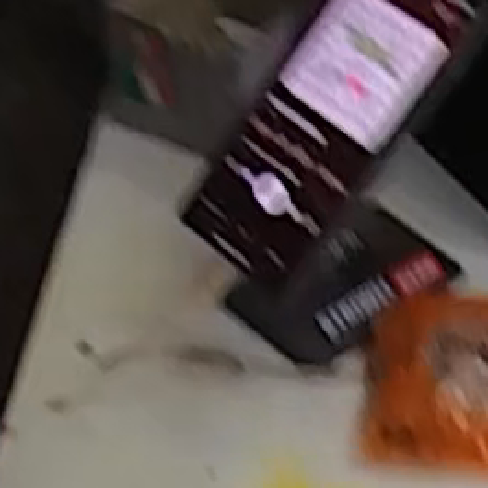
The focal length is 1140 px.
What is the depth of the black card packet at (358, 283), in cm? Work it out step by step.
Opposite edges: (260, 338), (420, 234)
Actual span ≈ 10.9 cm
Span in the image = √((420 − 260)² + (338 − 234)²) = 191 px
Distance from the camera = focal length × actual span / span in the image = 1140 × 10.9 / 191 = 65.1 cm
